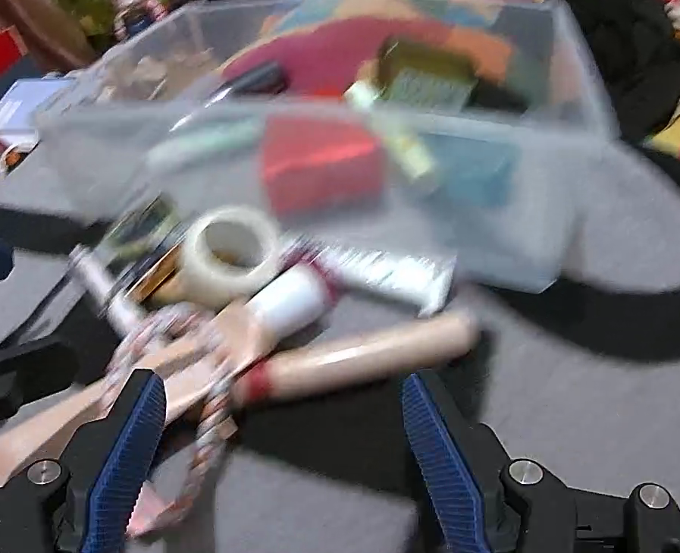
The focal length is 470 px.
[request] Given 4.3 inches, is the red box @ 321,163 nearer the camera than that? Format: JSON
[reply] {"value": false}
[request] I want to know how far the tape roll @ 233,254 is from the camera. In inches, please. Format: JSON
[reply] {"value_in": 7}
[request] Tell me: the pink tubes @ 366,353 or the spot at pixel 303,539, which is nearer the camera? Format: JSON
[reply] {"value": "spot at pixel 303,539"}
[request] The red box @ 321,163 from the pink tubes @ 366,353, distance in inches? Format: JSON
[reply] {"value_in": 3}
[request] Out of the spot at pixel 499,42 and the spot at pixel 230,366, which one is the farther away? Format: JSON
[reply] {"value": "spot at pixel 499,42"}
